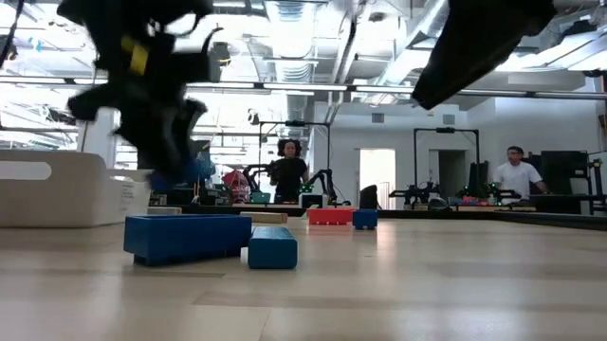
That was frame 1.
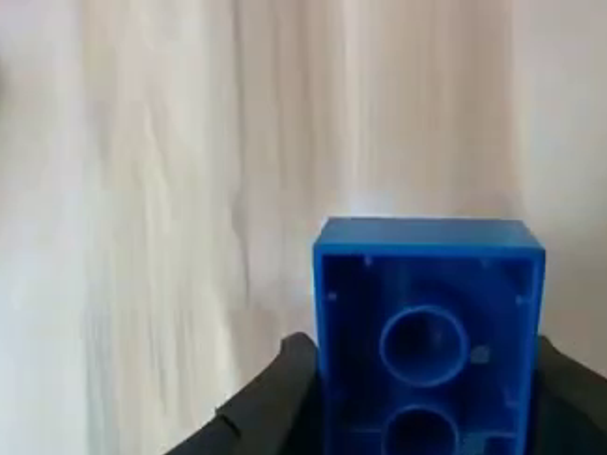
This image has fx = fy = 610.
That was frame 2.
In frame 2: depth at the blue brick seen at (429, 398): 8.6cm
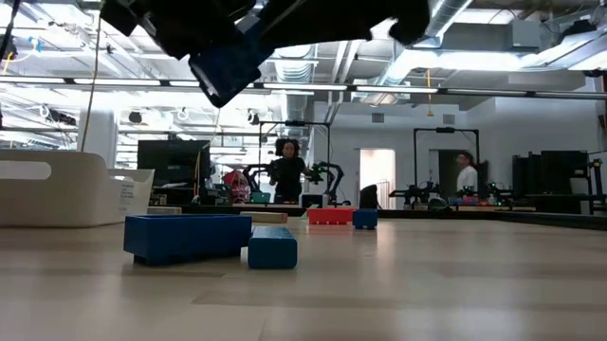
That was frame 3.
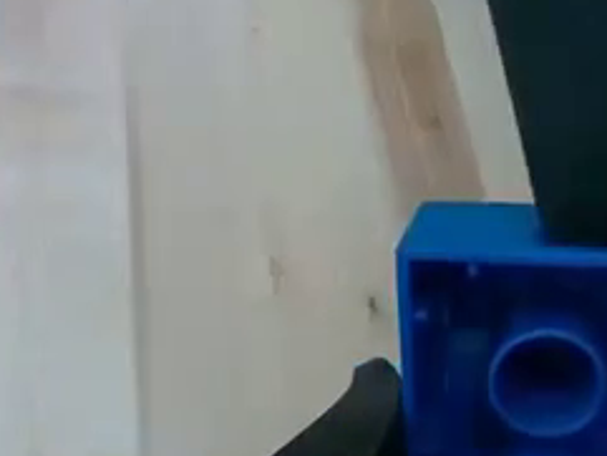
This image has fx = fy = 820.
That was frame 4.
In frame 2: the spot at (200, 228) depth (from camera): 17.3cm
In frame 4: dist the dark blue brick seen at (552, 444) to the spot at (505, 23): 4.3cm
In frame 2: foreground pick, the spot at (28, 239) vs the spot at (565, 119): The spot at (565, 119)
